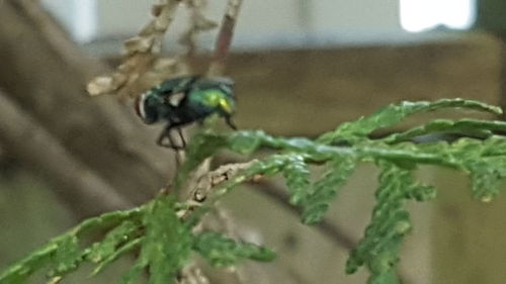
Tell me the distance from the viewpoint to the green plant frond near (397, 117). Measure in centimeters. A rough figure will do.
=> 15
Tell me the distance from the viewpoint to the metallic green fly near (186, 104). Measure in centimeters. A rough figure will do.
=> 15
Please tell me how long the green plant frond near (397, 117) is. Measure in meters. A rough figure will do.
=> 0.02
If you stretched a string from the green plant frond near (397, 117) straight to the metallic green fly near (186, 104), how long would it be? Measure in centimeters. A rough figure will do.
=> 2
